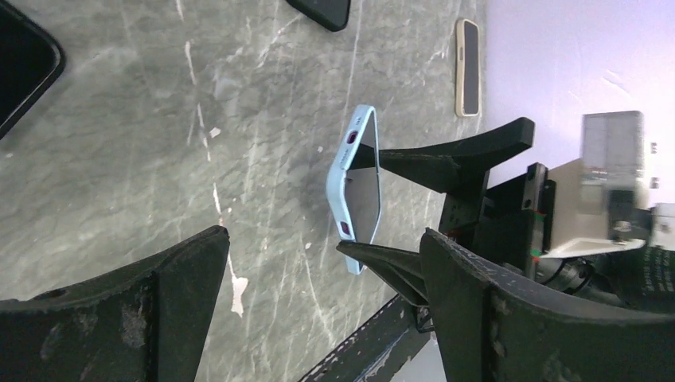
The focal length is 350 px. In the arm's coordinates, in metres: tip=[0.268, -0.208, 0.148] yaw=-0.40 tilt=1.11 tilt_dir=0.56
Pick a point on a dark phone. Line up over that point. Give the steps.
Dark phone: at (331, 21)
Going straight down, the gripper lands at: (178, 208)
Gap right in the picture ≈ 0.137 m
Gap up in the picture ≈ 0.166 m
Picture right, in the arm's axes = (cos(yaw), sin(yaw)) = (cos(-0.40), sin(-0.40)) = (0.921, -0.389)
Picture up, in the arm's axes = (-sin(yaw), cos(yaw)) = (0.389, 0.921)
Move = gap right × picture right + gap up × picture up = 0.137 × (0.921, -0.389) + 0.166 × (0.389, 0.921) = (0.191, 0.100) m
Goal = tip + move = (0.268, -0.208) + (0.191, 0.100) = (0.459, -0.108) m
Distance to move = √(0.191² + 0.100²) = 0.216 m
Lined up to begin with (within 0.02 m)? 0.216 ≥ 0.02, so no
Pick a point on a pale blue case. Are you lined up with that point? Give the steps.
Pale blue case: at (364, 111)
Going straight down, the gripper lands at: (178, 208)
Gap right in the picture ≈ 0.078 m
Gap up in the picture ≈ 0.067 m
Picture right, in the arm's axes = (cos(yaw), sin(yaw)) = (cos(-0.40), sin(-0.40)) = (0.921, -0.389)
Picture up, in the arm's axes = (-sin(yaw), cos(yaw)) = (0.389, 0.921)
Move = gap right × picture right + gap up × picture up = 0.078 × (0.921, -0.389) + 0.067 × (0.389, 0.921) = (0.098, 0.031) m
Goal = tip + move = (0.268, -0.208) + (0.098, 0.031) = (0.366, -0.177) m
Distance to move = √(0.098² + 0.031²) = 0.103 m
Lined up (within 0.02 m)? 0.103 ≥ 0.02, so no
